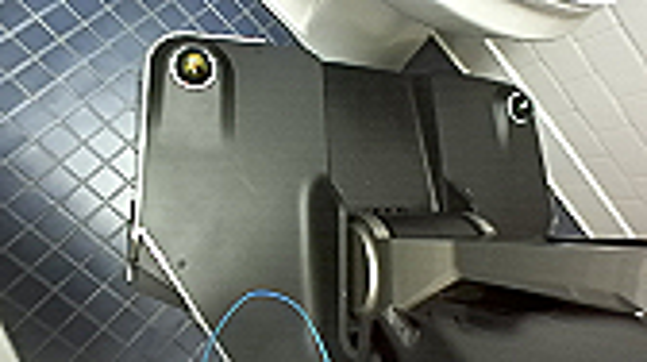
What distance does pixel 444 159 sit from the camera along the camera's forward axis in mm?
531

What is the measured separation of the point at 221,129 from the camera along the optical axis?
41.8 cm

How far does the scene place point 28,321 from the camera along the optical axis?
1.867 ft

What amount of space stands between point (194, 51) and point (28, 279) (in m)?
0.488

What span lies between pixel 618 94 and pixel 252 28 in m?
0.809

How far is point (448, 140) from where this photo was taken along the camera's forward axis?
0.541 m

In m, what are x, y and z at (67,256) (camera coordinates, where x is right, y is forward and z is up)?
(-0.435, 0.593, -0.114)

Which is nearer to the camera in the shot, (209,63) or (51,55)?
(209,63)

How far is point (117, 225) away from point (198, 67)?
0.374 metres

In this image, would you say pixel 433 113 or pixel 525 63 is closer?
pixel 433 113

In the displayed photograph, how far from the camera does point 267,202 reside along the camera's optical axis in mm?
417

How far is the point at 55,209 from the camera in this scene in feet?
1.938

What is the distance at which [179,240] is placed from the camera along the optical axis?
374 mm

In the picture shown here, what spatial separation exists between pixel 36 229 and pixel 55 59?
0.299 m

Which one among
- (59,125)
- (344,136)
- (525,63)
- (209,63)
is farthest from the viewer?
(525,63)

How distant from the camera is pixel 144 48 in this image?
2.162 ft

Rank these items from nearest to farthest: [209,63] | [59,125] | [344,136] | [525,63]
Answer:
[209,63], [344,136], [59,125], [525,63]

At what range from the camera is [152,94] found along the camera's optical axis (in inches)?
15.63

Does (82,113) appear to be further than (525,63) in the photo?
No

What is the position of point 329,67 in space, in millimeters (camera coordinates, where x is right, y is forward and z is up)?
(16, 550, 197)

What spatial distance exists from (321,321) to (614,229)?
3.503ft

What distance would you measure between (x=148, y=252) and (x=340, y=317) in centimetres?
22.3

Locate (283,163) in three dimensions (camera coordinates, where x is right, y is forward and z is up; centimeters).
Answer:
(-4.5, 43.5, 3.4)
